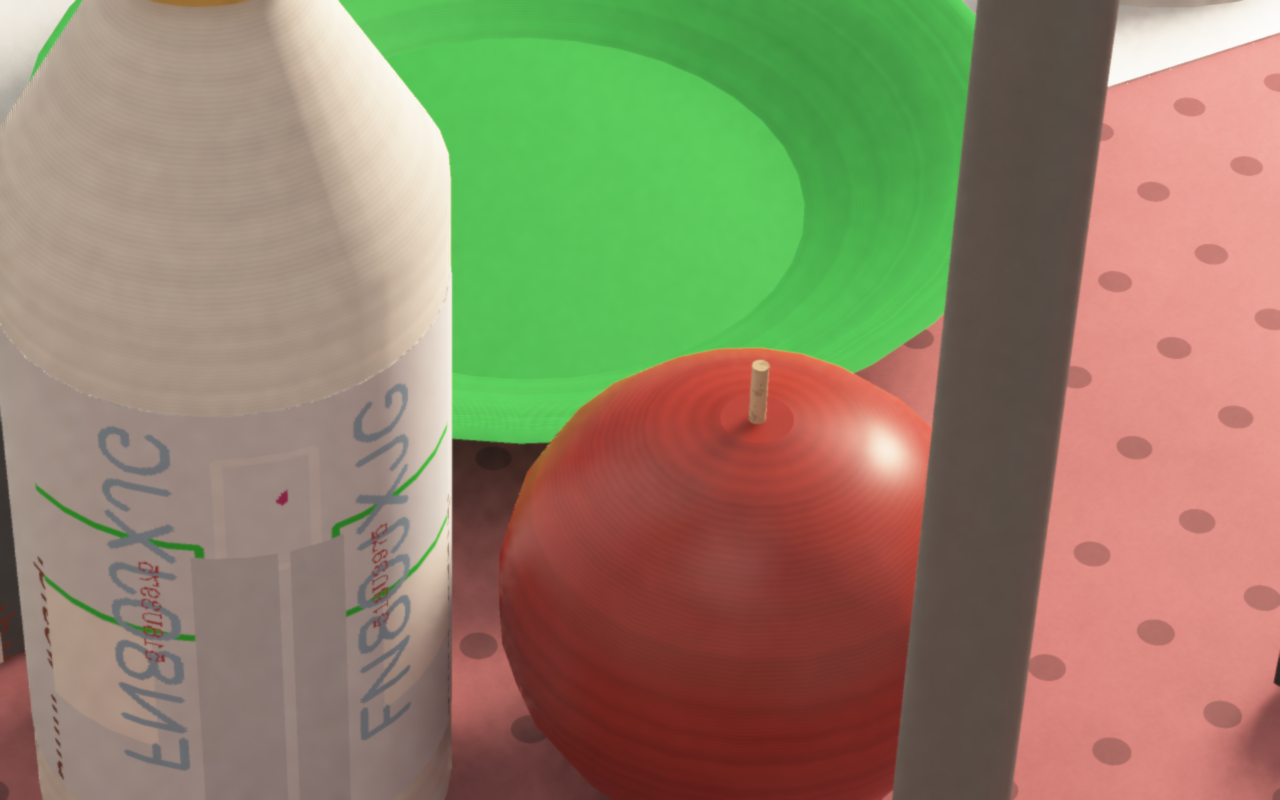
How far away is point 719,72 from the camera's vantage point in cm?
73.4

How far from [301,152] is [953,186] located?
21.5 centimetres

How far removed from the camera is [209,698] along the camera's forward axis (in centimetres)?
54.3

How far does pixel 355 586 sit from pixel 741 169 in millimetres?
197

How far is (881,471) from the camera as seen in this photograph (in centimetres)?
55.6

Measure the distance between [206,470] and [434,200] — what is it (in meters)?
0.05

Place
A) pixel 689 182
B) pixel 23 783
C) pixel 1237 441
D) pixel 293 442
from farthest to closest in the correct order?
1. pixel 689 182
2. pixel 1237 441
3. pixel 23 783
4. pixel 293 442

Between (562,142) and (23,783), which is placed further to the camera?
(562,142)

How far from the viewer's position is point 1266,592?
0.64 meters

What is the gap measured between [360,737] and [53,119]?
109 millimetres

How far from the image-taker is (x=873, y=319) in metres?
0.66

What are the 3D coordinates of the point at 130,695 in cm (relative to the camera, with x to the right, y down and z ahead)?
(-7.3, 4.3, 54.7)

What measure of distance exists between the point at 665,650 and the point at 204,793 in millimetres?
72

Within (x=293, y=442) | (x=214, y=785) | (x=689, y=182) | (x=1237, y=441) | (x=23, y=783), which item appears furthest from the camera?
(x=689, y=182)

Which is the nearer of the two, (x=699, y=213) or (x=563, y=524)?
(x=563, y=524)

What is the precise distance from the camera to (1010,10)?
35.7 cm

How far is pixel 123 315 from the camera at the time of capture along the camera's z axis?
1.638 feet

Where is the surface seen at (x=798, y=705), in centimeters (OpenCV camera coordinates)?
(2.3, 4.4, 54.7)

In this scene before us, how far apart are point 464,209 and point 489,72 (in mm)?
44

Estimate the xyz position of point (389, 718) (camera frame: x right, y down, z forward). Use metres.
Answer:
(-0.037, 0.047, 0.561)

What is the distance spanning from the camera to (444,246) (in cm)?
52.3

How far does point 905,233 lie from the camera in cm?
68.3
